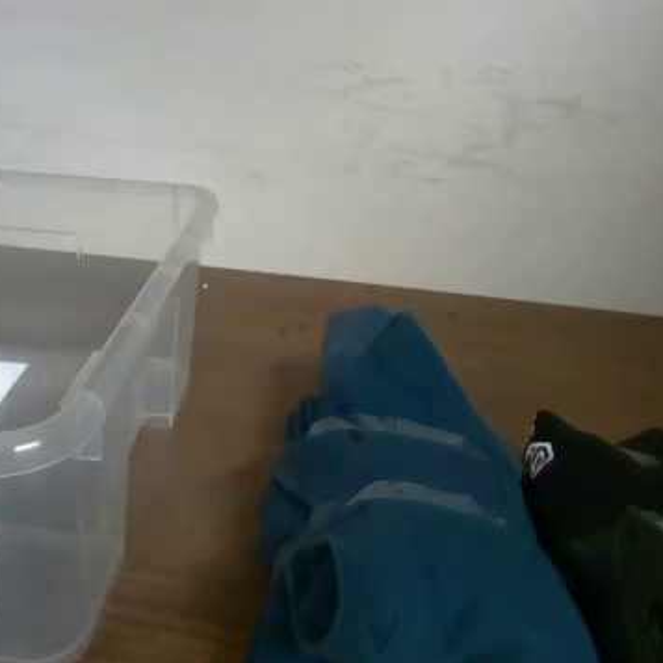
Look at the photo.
For the gripper to line up with the teal garment at (418, 584), what vertical move in the tool frame is needed? Give it in inches.
Answer:
down: 3
remaining fingertip advance to the teal garment at (418, 584)? Give it in inches. Just the number.
Answer:
3
Is it a move to the right to line the TCP up with the larger black garment at (658, 474)? Yes or no?
Answer:
Yes
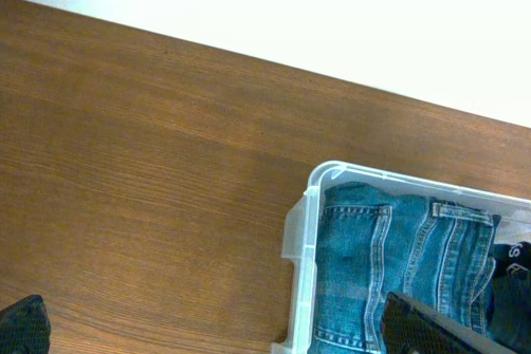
remaining fingertip advance to the blue jeans at (405, 243)? Give it in inches. Just the number.
Answer:
8
Is it a move to the right to line the TCP up with the blue jeans at (405, 243)? Yes or no?
Answer:
Yes
